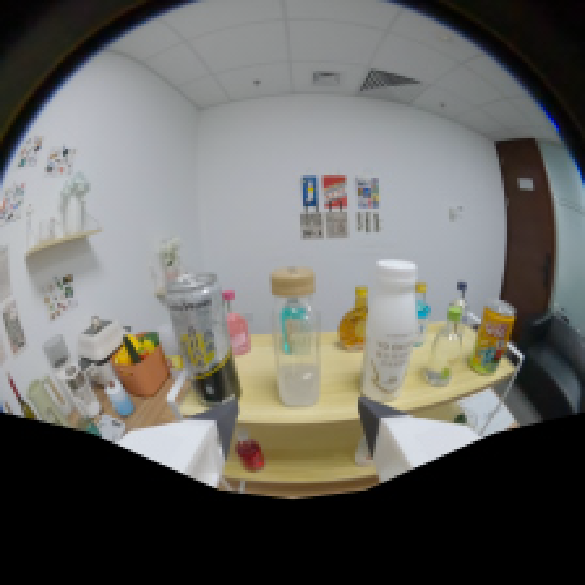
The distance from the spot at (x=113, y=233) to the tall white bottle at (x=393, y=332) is 125.0 cm.
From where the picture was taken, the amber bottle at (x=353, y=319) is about 31.8 cm away.
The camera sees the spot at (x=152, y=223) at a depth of 122.0 cm.
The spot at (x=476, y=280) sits 201.3 cm from the camera.
